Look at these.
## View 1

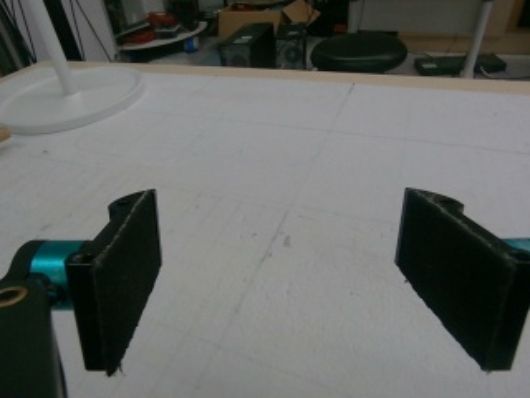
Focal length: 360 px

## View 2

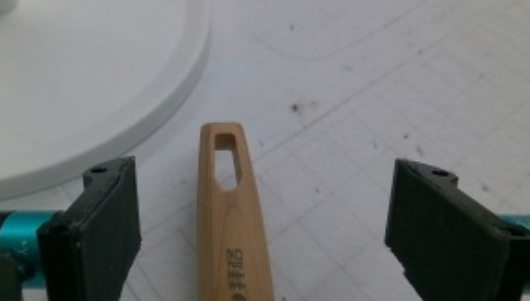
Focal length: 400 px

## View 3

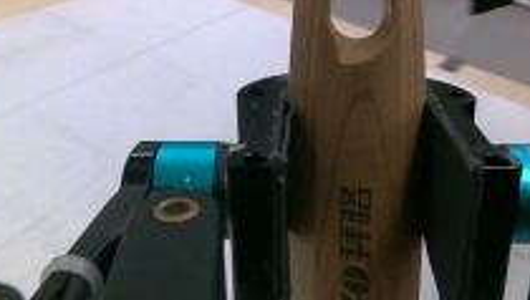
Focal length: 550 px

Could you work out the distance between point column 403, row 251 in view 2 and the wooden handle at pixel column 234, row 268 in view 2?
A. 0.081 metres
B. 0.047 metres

B

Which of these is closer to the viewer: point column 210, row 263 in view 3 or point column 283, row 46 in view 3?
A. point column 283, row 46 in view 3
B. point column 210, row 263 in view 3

B

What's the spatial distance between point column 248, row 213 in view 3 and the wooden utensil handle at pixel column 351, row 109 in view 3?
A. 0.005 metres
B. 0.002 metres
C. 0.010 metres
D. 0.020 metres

D

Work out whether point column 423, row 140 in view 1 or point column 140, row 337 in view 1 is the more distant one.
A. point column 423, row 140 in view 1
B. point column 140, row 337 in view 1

A

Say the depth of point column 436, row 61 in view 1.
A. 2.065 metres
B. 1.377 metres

A

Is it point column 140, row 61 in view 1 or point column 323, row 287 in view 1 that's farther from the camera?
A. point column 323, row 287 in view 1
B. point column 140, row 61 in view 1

B

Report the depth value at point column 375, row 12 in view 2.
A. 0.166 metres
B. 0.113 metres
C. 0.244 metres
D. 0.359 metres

C

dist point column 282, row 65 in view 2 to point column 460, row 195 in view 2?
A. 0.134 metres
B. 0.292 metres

A

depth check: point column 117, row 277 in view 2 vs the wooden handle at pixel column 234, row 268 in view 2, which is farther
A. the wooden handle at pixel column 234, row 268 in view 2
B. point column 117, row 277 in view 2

A

